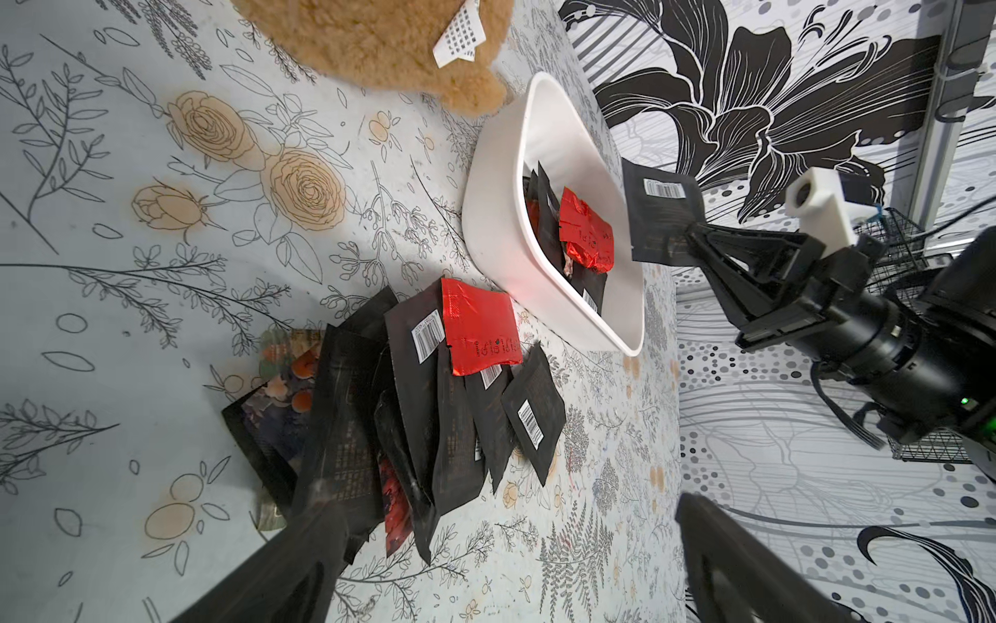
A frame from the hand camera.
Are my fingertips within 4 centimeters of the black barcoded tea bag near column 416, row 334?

No

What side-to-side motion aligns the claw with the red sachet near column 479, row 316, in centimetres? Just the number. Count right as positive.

-1.5

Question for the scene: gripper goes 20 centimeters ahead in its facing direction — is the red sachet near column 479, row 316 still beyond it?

No

